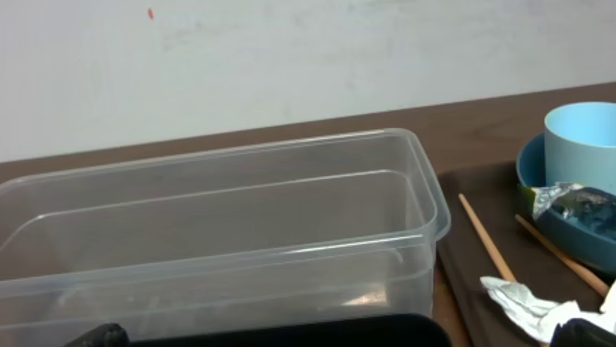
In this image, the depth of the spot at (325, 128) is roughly 607 millimetres.
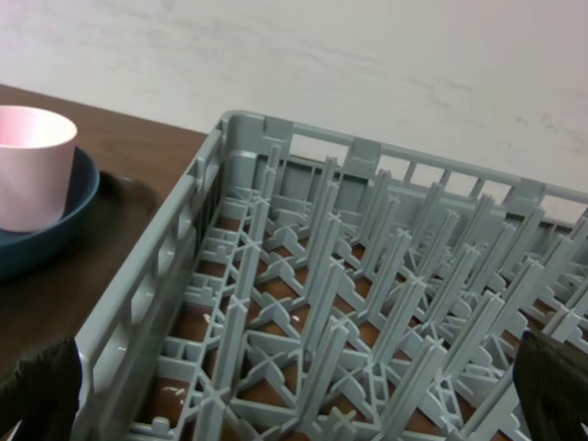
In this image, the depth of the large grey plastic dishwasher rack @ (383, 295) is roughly 340 millimetres.
